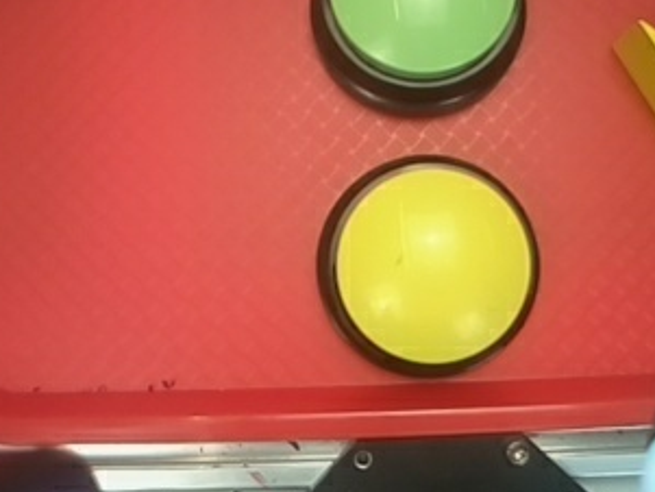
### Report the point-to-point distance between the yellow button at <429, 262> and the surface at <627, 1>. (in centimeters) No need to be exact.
16 centimeters

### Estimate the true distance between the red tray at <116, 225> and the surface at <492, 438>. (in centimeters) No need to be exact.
18 centimeters

